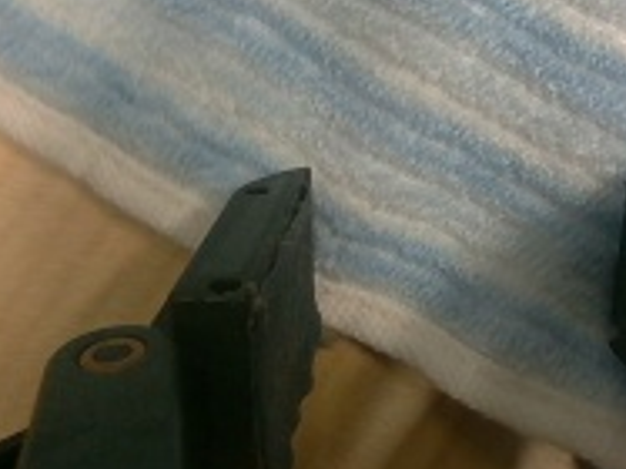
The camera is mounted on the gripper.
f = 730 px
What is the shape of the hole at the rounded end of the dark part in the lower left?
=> Round
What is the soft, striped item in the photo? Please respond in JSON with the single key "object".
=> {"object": "towel"}
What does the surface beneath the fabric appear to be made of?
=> Light brown wood
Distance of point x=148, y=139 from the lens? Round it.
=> 0.12 meters
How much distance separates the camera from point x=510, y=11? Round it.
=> 0.10 meters
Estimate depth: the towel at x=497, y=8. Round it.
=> 0.10 meters
